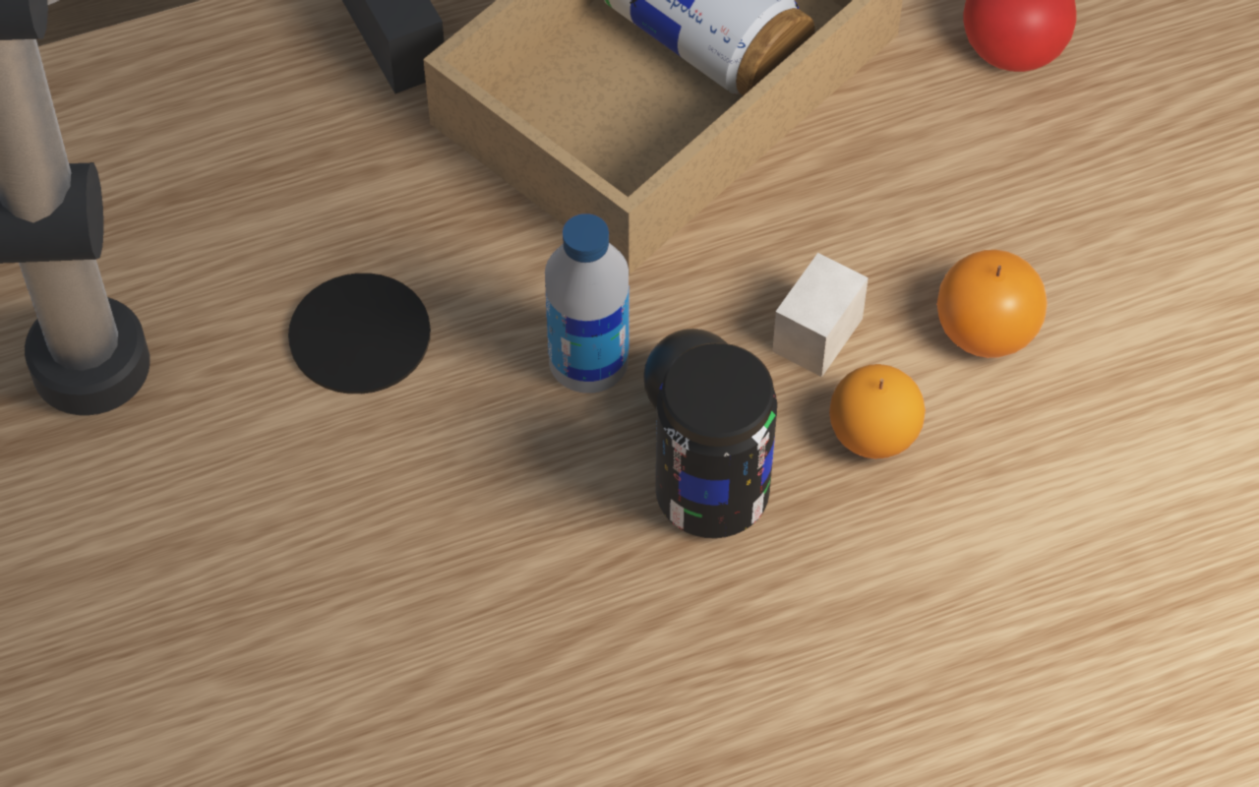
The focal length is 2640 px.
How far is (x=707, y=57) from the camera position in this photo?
1.92 metres

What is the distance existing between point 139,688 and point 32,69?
411 millimetres

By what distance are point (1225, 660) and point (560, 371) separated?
48.5 cm

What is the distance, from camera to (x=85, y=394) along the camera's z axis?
179.1 cm

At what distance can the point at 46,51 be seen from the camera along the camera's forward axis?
1988mm

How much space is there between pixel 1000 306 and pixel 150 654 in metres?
0.61

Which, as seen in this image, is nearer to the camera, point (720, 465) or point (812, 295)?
point (720, 465)

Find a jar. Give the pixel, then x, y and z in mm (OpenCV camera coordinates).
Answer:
(715, 440), at (54, 29, 1658)

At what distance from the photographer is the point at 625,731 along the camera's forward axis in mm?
1692

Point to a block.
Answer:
[819,314]

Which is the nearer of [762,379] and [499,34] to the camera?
[762,379]

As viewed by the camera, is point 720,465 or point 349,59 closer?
point 720,465

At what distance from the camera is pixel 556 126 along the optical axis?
6.387 ft

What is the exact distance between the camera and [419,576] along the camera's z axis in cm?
175.1

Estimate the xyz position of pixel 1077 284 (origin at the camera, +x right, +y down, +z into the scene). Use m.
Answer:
(0.318, -0.077, 1.875)

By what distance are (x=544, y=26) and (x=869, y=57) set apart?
0.802 ft

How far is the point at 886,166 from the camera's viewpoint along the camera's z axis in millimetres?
1931

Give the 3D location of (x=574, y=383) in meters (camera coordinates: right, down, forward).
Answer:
(-0.038, -0.007, 1.819)

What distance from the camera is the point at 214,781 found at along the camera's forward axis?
65.90 inches
